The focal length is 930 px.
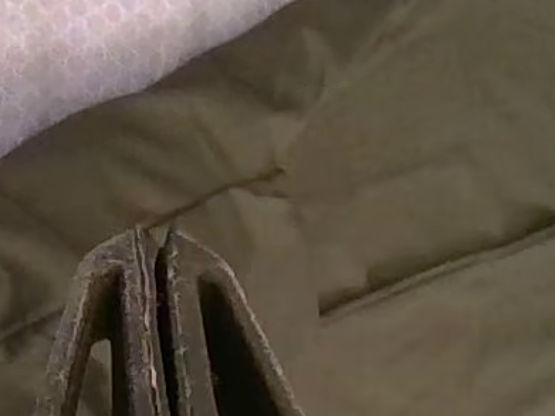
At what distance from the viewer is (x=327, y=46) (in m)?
0.343

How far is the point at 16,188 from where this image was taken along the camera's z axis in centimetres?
25.4

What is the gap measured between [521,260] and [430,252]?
0.059 metres

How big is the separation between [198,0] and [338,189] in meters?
0.097

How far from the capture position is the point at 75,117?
0.283 m

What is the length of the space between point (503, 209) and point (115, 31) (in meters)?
0.223

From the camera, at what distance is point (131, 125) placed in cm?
28.7

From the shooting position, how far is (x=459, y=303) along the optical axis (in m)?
0.436

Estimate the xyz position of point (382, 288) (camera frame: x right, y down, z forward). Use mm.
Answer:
(41, 34, 402)

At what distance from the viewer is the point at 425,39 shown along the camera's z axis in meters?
0.401

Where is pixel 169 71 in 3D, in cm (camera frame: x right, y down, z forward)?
(-3.9, -4.7, 32.7)

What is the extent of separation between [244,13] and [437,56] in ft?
0.322

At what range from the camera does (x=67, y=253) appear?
0.848 feet

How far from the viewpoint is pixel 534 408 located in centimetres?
50.1

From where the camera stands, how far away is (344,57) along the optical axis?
349mm

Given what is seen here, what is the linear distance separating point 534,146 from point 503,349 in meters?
0.096

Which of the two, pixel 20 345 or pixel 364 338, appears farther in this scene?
pixel 364 338

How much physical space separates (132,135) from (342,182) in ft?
0.393

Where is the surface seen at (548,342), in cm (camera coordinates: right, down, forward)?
(13.1, 6.9, 49.7)
